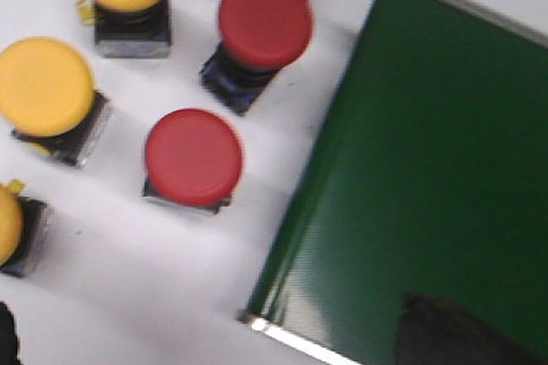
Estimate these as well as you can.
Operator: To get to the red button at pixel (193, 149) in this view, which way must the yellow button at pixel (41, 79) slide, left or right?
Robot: right
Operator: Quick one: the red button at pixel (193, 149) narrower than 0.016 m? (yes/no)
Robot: No
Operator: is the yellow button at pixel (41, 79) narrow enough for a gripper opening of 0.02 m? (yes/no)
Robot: No
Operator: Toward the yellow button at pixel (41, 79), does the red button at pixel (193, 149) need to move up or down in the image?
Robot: up
